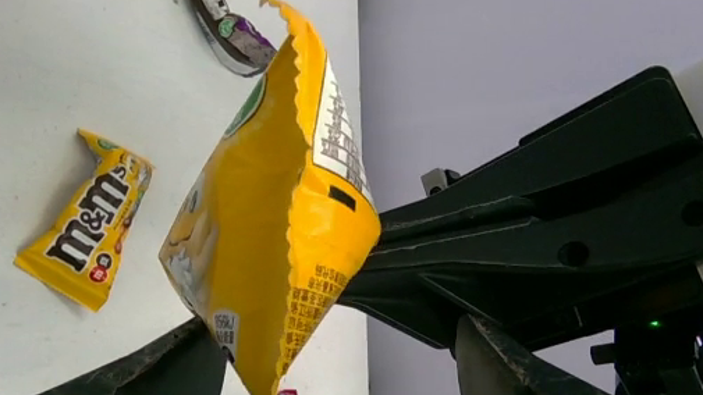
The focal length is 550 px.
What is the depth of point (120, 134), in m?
0.428
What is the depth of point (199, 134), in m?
0.511
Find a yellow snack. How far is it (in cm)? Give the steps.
Location: (77, 258)
Endpoints: (56, 289), (124, 150)
Size in the image = √((124 - 56)² + (289 - 150)²) = 155 px
Real size ≈ 10.9 cm
Depth = focal length × real size / size in the image = 550 × 10.9 / 155 = 38.7 cm
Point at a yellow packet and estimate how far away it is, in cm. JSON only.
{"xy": [277, 226], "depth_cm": 9.0}
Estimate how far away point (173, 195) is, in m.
0.480
